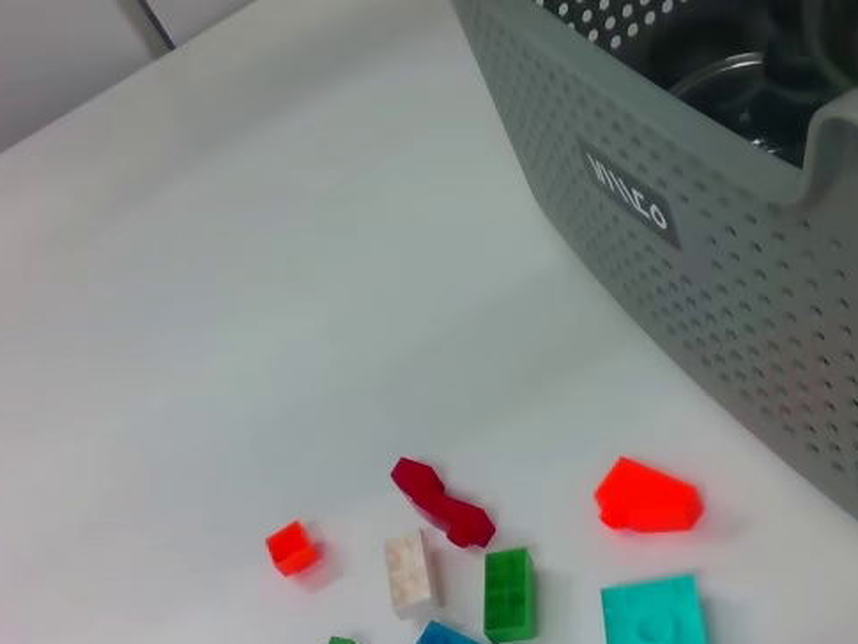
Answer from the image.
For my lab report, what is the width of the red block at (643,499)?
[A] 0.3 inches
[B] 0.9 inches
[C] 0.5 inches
[B] 0.9 inches
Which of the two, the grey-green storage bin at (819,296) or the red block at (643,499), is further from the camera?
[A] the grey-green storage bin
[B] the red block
[B] the red block
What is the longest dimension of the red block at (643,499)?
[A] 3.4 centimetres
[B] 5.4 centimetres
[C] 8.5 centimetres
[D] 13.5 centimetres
[A] 3.4 centimetres
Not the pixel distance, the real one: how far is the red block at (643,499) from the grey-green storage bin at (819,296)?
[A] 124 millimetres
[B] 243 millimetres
[A] 124 millimetres
